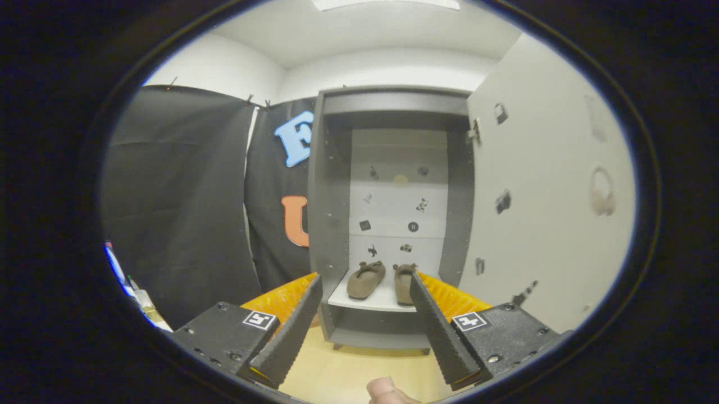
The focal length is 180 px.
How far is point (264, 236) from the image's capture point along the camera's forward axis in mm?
905

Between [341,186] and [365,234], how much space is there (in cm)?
22.2

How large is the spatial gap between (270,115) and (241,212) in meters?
0.709

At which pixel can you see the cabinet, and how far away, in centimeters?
[387,101], 33.7 centimeters

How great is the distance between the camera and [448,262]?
497 mm

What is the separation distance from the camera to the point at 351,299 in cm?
43.8

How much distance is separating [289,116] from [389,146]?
697 mm

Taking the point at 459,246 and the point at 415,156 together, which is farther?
the point at 415,156

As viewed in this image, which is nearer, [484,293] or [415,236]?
[484,293]

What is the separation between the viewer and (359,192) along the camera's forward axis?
0.630m

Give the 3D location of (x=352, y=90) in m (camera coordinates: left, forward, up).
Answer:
(0.028, 0.331, 0.296)

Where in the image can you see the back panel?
(399, 196)

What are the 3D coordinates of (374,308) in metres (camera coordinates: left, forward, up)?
(-0.025, 0.400, -0.316)

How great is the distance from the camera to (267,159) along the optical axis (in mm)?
903

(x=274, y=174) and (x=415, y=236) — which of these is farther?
(x=274, y=174)

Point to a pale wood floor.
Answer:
(348, 376)

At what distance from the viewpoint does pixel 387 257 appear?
622mm

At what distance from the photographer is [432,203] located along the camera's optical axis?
0.588 meters

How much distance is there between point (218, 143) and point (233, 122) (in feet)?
0.588

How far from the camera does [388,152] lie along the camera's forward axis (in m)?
0.604

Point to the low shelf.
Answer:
(373,302)
